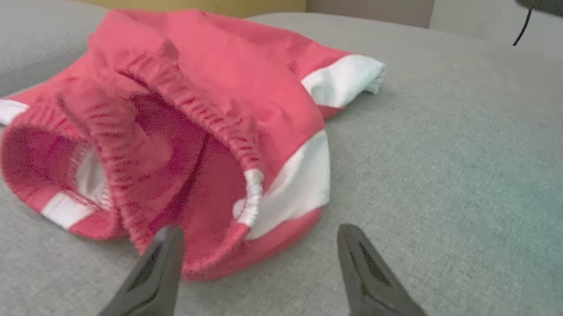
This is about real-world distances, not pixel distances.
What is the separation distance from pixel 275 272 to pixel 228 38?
0.17 meters

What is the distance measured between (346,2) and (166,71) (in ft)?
2.63

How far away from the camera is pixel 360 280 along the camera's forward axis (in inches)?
3.38

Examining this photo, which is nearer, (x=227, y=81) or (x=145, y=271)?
(x=145, y=271)

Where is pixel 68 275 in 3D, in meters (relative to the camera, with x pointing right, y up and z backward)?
(-0.084, -0.046, -0.141)

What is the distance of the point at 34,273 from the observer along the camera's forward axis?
14.1 centimetres

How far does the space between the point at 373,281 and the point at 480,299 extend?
0.10 meters

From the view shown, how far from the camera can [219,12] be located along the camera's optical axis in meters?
0.69

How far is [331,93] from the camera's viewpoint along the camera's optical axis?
10.24 inches

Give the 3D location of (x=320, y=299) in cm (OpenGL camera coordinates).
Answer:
(1.6, -5.6, -14.7)

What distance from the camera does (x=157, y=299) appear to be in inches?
2.94

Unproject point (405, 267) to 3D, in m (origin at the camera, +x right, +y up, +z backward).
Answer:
(0.053, -0.047, -0.163)

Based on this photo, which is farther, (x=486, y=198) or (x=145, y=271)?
(x=486, y=198)

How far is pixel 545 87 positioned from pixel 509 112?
0.257 ft

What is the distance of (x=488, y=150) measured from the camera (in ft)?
0.83

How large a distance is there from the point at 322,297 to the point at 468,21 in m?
0.99

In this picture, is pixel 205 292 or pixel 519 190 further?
pixel 519 190

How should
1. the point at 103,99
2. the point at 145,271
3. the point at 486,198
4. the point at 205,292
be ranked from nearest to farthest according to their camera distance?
the point at 145,271, the point at 103,99, the point at 205,292, the point at 486,198

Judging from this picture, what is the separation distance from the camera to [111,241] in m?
0.16

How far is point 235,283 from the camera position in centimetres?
14.7

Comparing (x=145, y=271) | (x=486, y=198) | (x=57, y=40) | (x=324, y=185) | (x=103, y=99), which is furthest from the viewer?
(x=57, y=40)

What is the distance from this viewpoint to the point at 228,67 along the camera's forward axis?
0.24 meters

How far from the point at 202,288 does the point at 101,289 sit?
0.04 metres
